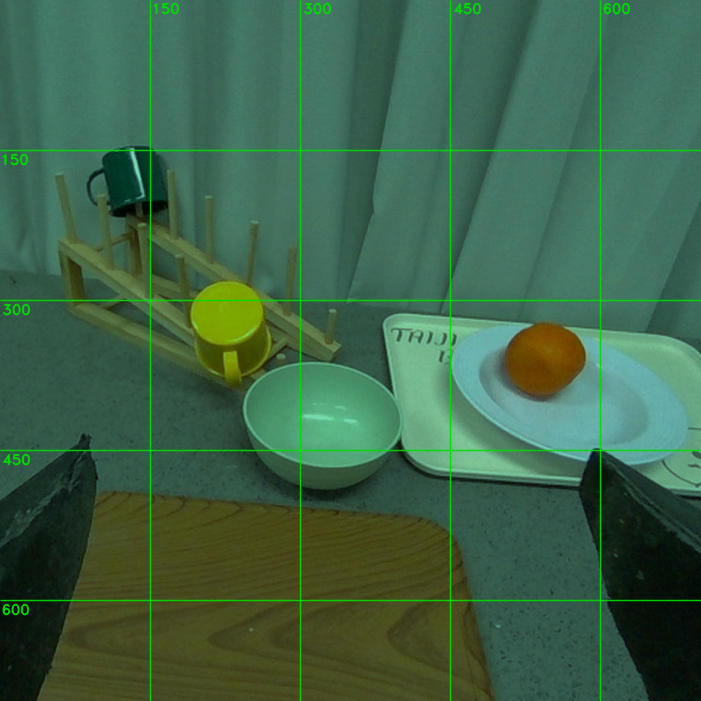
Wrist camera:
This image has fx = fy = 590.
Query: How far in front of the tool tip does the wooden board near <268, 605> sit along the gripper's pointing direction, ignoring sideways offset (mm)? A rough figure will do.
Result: Around 179 mm to go.
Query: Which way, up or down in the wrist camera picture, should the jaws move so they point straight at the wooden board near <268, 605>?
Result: Shift down.
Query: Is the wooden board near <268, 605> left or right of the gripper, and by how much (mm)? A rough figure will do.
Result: 17 mm left, roughly.
